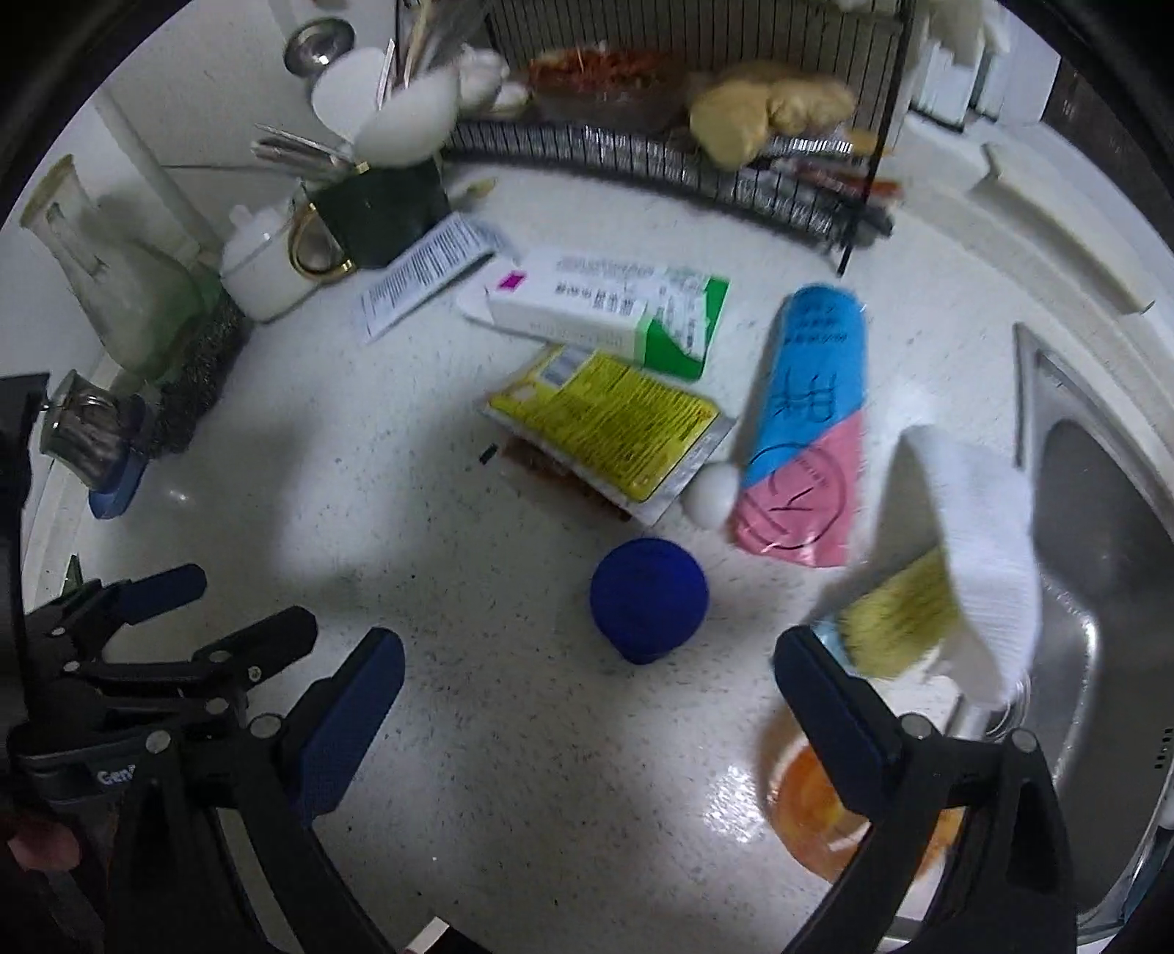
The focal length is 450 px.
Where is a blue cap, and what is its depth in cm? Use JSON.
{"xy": [650, 594], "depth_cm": 15.2}
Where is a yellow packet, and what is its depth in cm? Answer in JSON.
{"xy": [629, 432], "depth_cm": 17.8}
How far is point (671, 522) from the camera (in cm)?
18.0
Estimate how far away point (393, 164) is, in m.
0.161
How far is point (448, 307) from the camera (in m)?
0.239
